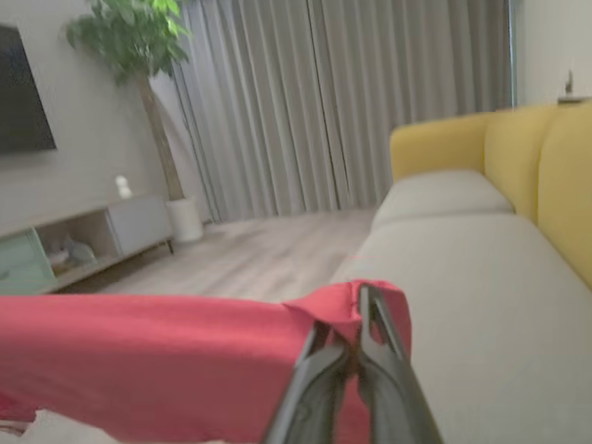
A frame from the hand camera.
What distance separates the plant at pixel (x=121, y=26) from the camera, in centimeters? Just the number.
288.0
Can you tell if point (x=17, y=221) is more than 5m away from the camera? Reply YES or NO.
NO.
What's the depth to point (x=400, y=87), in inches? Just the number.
126.2
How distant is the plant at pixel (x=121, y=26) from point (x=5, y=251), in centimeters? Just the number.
174.8
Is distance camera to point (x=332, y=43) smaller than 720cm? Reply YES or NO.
YES.
